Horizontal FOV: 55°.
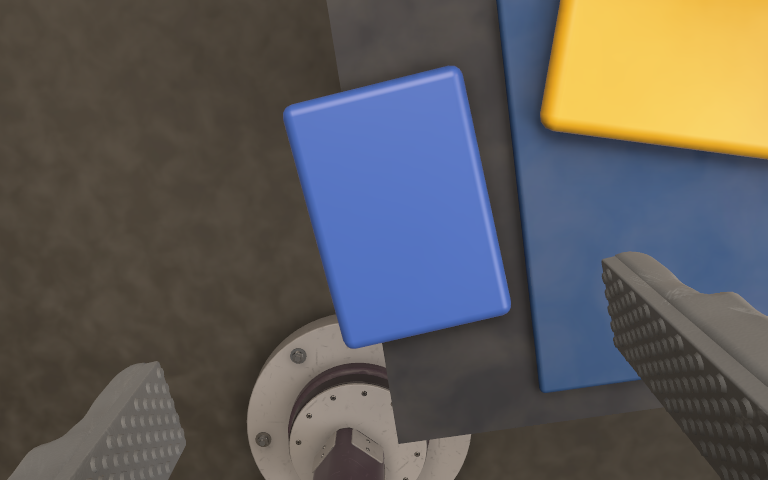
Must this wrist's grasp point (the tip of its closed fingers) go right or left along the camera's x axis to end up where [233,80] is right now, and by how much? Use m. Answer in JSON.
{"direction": "left", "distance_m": 0.225}

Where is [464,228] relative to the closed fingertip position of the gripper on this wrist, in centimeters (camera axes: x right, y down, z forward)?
(3.9, -3.4, 18.3)

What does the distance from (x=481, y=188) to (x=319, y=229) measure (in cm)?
8.3

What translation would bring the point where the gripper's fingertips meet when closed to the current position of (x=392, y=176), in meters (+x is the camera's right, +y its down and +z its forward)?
(0.003, -0.059, 0.177)

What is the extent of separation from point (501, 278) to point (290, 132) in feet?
0.421

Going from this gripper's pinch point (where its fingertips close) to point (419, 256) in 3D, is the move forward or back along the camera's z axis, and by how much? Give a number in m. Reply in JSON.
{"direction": "forward", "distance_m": 0.187}

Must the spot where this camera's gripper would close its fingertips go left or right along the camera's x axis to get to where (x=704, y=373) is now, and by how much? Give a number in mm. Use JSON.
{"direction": "right", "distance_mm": 52}

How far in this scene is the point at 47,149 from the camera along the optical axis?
1.118 metres

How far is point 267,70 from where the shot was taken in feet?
3.581

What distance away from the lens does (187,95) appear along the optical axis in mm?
1100

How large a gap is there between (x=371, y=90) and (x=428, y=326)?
123 millimetres

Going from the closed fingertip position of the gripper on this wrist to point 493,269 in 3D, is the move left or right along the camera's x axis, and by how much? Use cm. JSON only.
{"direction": "right", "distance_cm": 5.5}

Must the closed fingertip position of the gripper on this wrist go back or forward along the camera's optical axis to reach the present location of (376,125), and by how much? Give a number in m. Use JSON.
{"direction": "forward", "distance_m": 0.172}

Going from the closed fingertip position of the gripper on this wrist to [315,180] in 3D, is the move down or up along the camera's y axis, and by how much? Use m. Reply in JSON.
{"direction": "up", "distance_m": 0.058}

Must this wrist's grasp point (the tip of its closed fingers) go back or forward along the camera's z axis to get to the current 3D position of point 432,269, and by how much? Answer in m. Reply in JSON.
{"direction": "forward", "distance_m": 0.188}

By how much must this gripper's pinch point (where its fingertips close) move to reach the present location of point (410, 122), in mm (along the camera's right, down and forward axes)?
(12, -85, 171)

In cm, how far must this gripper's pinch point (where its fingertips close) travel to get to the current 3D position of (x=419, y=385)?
22.3

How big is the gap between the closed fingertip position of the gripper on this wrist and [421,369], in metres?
0.219

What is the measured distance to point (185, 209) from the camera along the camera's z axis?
114.0cm

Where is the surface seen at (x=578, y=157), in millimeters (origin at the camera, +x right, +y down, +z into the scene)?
(96, -41, 365)
